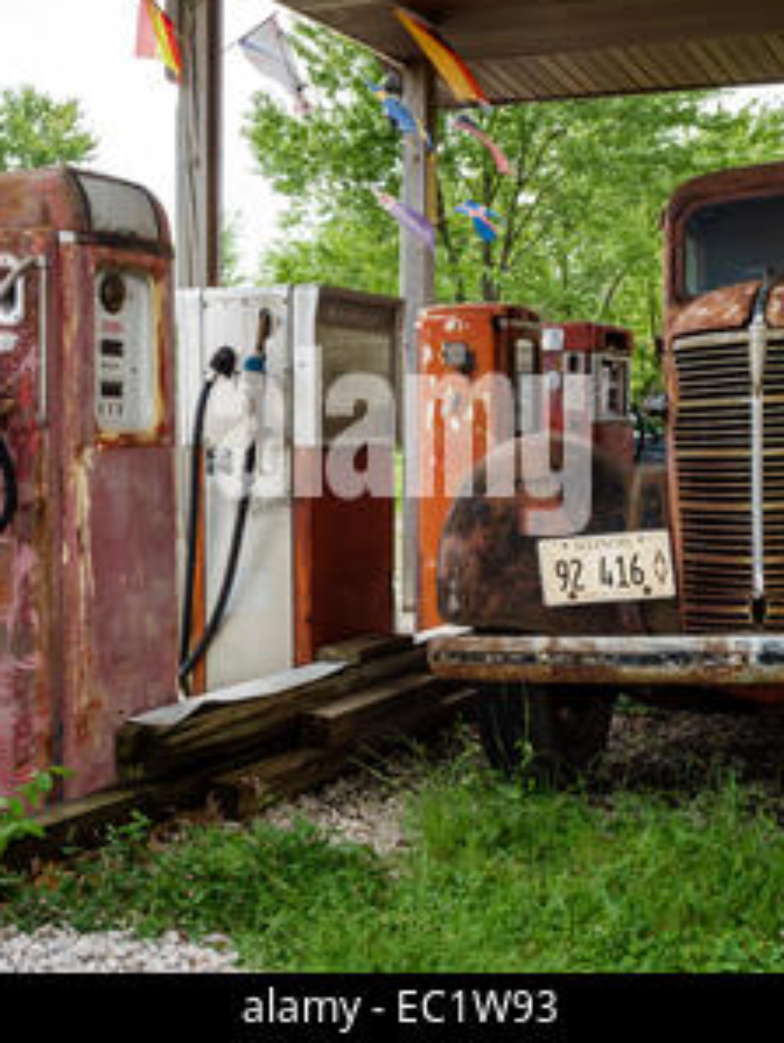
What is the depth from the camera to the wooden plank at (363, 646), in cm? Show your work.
Edge pixels: (315, 656), (412, 638)
Actual span across the view ≈ 39.4 cm
Span in pixels = √((412 - 315)² + (656 - 638)²) = 99 px
Focal length ≈ 1480 px
Distance = focal length · actual span / span in pixels = 1480 · 39.4 / 99 = 589.0 cm
